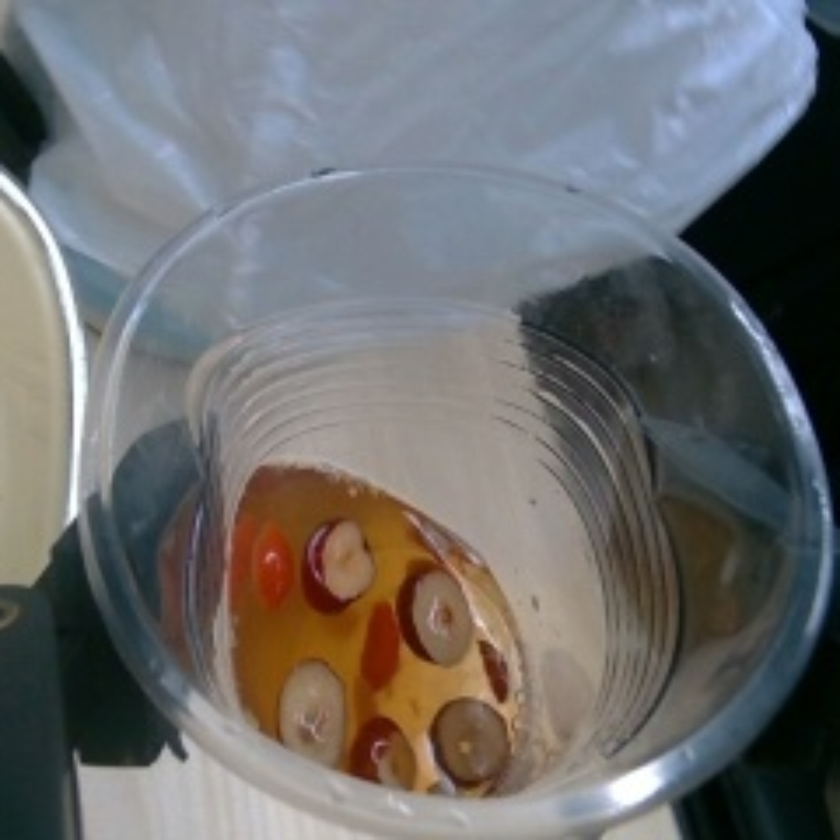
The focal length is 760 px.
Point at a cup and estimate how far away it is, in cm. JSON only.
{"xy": [453, 456], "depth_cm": 16.5}
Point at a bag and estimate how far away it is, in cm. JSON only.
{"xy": [400, 89], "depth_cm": 19.3}
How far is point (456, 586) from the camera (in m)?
0.15
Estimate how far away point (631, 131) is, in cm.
20.7
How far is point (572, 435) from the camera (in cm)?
15.1
